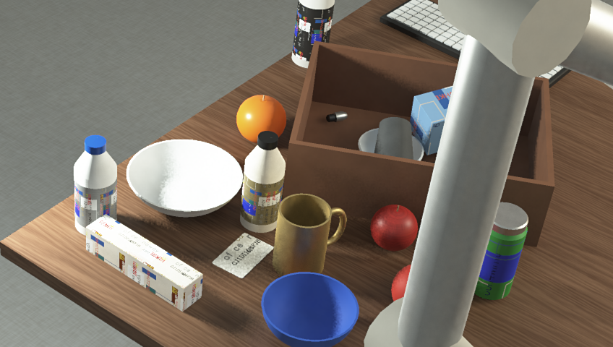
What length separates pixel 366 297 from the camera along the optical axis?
1690mm

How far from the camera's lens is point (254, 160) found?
1.713 m

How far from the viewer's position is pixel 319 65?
2016mm

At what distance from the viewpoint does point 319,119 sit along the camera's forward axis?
202.1 centimetres

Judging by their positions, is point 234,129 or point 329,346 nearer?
point 329,346

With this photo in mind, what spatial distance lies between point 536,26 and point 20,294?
183.3 cm

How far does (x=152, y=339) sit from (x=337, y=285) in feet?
0.864

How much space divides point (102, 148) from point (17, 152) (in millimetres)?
1455

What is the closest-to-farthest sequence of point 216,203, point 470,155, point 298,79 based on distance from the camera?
point 470,155, point 216,203, point 298,79

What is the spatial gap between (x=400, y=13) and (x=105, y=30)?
1468mm

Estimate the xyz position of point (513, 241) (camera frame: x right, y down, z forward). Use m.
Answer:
(0.288, 0.095, 1.638)

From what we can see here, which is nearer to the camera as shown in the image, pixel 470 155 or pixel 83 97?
pixel 470 155

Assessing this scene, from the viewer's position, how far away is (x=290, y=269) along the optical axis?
1.690 metres

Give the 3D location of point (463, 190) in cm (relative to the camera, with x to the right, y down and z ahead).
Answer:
(16.1, 1.7, 120.3)

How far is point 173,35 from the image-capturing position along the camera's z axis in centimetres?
356.1

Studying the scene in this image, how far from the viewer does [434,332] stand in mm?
1324

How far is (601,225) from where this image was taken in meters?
1.877
